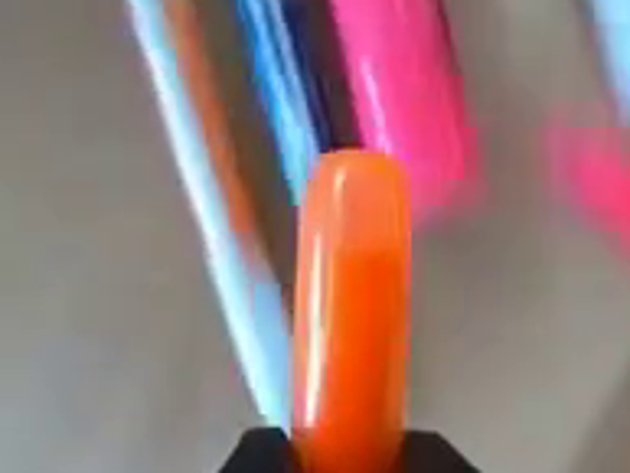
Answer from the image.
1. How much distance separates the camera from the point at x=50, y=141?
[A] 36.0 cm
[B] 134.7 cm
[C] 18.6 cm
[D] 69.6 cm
C
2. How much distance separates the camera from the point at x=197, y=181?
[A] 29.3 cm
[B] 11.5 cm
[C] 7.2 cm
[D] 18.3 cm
D
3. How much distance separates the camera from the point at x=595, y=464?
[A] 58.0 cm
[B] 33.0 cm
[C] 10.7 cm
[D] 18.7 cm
D
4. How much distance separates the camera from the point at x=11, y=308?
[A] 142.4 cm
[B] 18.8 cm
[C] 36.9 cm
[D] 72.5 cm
B
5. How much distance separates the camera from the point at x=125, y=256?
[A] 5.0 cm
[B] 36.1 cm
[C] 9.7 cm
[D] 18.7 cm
D
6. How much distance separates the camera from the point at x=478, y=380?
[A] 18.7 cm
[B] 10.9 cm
A
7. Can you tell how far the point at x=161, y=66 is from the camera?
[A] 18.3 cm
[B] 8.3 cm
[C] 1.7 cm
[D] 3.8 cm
A
